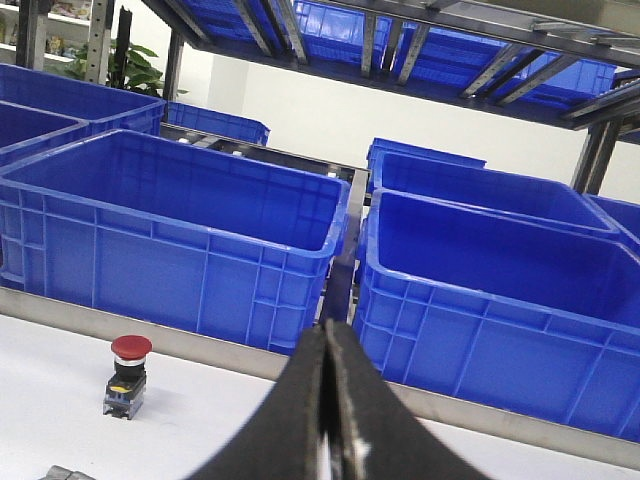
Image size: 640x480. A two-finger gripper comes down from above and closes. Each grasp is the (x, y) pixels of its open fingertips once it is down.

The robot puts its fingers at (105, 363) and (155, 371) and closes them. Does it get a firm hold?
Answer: Yes

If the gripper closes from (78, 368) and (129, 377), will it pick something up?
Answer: No

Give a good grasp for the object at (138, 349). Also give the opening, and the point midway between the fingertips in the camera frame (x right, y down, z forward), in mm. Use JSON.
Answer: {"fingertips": [[96, 370], [158, 371]], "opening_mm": 58, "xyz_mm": [-190, 144, 500]}

